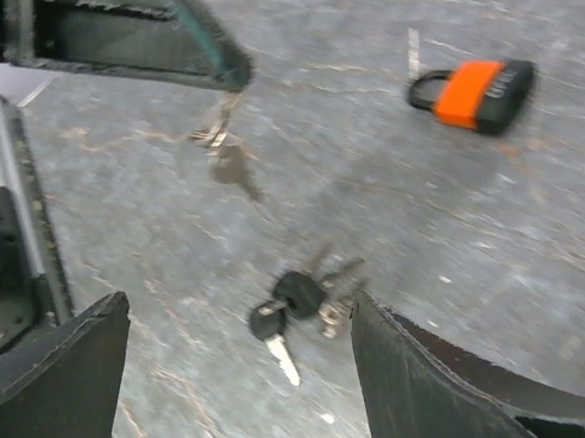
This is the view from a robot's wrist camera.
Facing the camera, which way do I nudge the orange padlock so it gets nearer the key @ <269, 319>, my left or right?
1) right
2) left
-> 1
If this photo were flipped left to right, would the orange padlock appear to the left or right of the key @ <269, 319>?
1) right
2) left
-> 2
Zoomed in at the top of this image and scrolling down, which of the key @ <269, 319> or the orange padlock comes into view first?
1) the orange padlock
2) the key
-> 1
